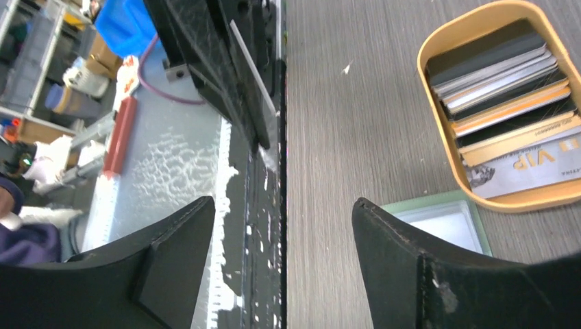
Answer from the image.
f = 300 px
Looking at this photo, is the card seen at (257, 75) or the oval tan tray seen at (438, 41) farther from where the picture was taken? Answer in a sentence.
Answer:
From the camera's viewpoint, the farther of the card seen at (257, 75) and the oval tan tray seen at (438, 41) is the oval tan tray.
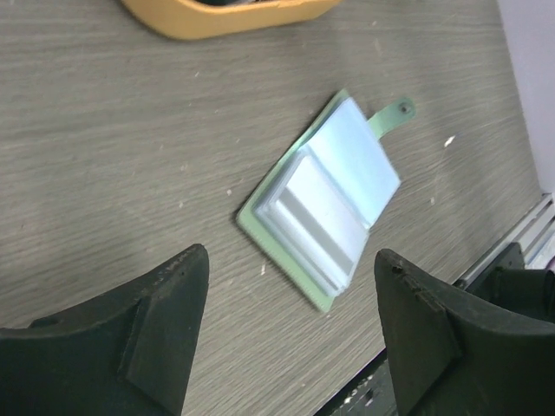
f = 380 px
Looking at this photo, is the card holder seen at (319, 204) or the surface at (466, 208) farther from where the picture was taken? Answer in a sentence.
Answer:
From the camera's viewpoint, the farther of the card holder seen at (319, 204) and the surface at (466, 208) is the surface at (466, 208).
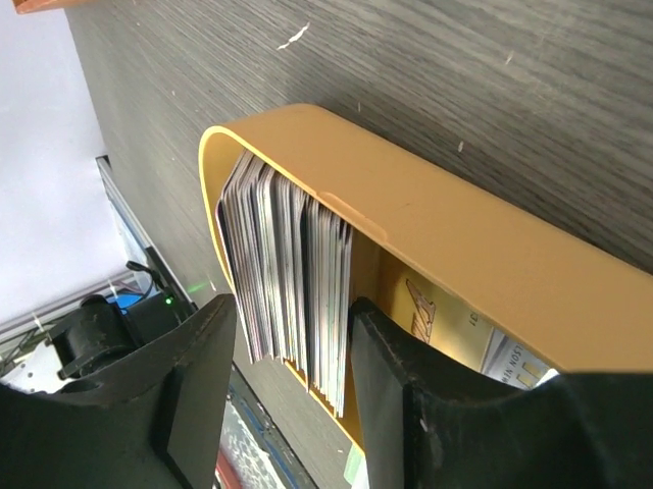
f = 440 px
Looking at this photo, is the tan tray seen at (484, 255) or the credit cards seen at (280, 255) farther from where the picture was taken? Answer in a sentence.
Answer:
From the camera's viewpoint, the farther of the tan tray seen at (484, 255) and the credit cards seen at (280, 255) is the credit cards.
